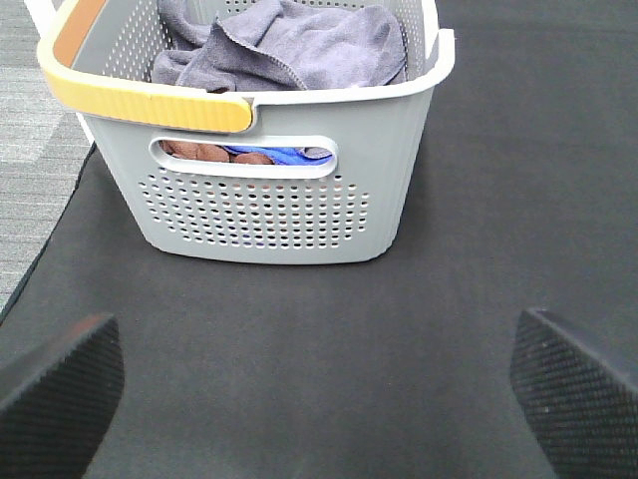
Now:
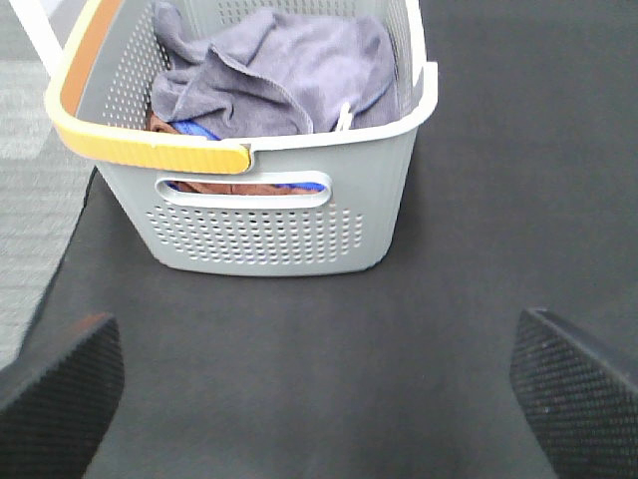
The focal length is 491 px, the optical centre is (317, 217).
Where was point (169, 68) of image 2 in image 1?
[172, 49]
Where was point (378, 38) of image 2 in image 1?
[387, 25]
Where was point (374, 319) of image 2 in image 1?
[377, 312]
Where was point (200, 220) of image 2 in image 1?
[196, 192]
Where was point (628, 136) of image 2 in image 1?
out of view
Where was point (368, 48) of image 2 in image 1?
[377, 36]
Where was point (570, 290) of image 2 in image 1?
[586, 290]
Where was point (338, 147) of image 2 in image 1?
[347, 105]
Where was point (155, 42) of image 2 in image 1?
[158, 21]
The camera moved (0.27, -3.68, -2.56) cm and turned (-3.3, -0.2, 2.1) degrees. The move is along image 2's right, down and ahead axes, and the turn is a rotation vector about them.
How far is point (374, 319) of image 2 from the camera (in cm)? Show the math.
Same point in image 1: (377, 312)
Lens distortion: small
With the camera's turn undone = (377, 312) rotated by (3.3, 0.2, -2.1) degrees = (381, 281)
Parallax in y = 281 - 319 = -38 px
Pixels from centre = 281 - 217 = 64 px
Depth = (focal length × move down - pixels from centre × move ahead) / parallax = (491 × (-3.68) - 64 × (-2.56)) / (-38) = (-1806.88 - (-163.84)) / (-38) = -1643.04 / (-38) = 43.2 cm
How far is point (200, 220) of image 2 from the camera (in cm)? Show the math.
Same point in image 1: (196, 192)
Lens distortion: small
With the camera's turn undone = (196, 192) rotated by (3.3, 0.2, -2.1) degrees = (196, 168)
Parallax in y = 168 - 220 = -52 px
Pixels from centre = 168 - 217 = -49 px
Depth = (focal length × move down - pixels from centre × move ahead) / parallax = (491 × (-3.68) - (-49) × (-2.56)) / (-52) = (-1806.88 - 125.44) / (-52) = -1932.32 / (-52) = 37.2 cm
